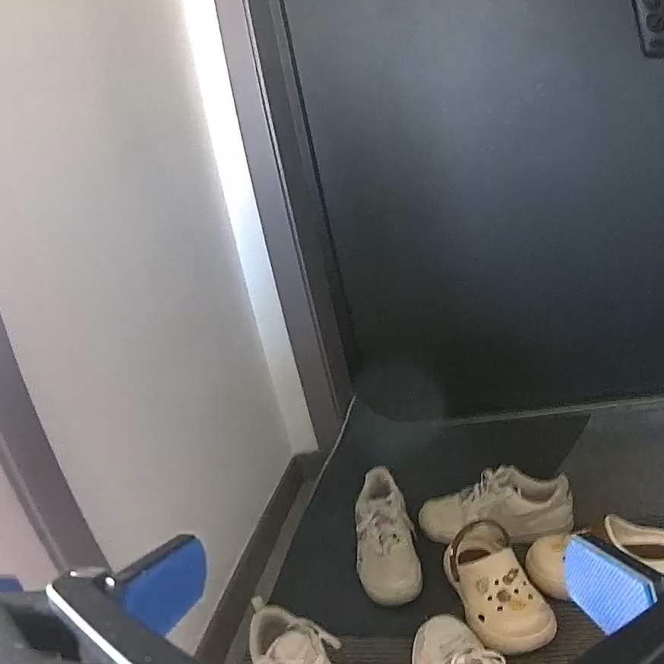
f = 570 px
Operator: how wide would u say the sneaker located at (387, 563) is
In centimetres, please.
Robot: around 9.5 centimetres
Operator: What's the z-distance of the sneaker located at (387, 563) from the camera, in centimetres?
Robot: around 90.8 centimetres
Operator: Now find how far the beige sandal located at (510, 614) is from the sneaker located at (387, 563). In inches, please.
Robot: around 9.3 inches
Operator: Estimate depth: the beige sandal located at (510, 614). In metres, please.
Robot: around 0.751 metres
